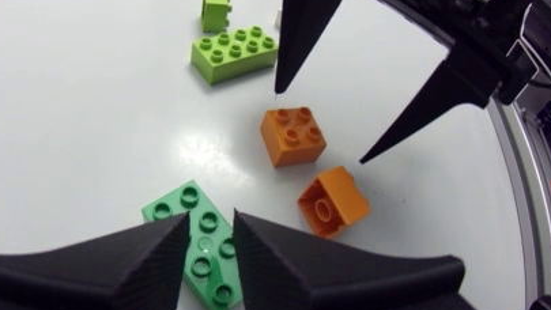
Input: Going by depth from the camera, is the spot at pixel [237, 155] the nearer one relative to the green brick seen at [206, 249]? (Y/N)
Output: N
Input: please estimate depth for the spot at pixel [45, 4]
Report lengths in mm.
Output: From the lens, the spot at pixel [45, 4] is about 226 mm away.
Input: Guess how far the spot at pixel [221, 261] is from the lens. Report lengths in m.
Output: The distance between the lens and the spot at pixel [221, 261] is 0.134 m.
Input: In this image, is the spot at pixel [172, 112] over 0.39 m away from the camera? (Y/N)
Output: N
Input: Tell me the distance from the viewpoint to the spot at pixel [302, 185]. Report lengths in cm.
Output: The estimated depth of the spot at pixel [302, 185] from the camera is 19.3 cm.
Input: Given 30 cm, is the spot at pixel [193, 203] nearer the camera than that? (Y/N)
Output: Y
